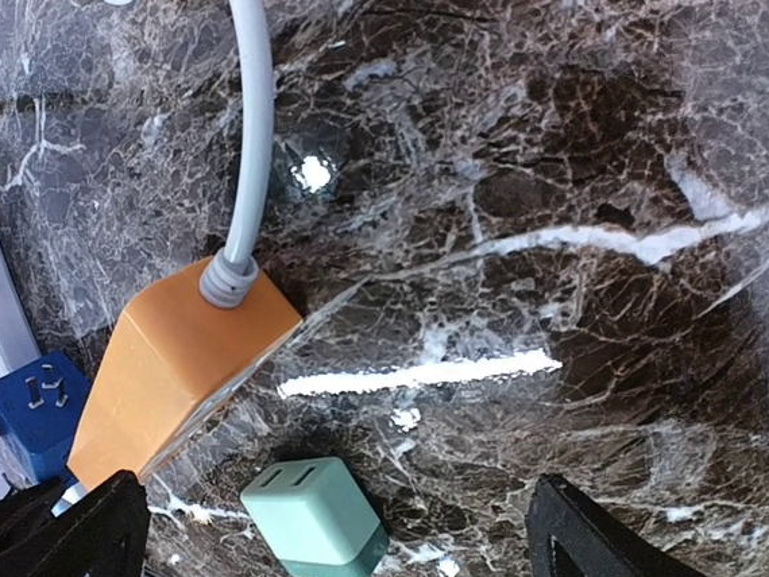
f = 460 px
> Before grasping the white power strip, does the gripper need to go left?
yes
> Along the gripper's forward direction, how far do the fingertips have left to the white power strip?
153 mm
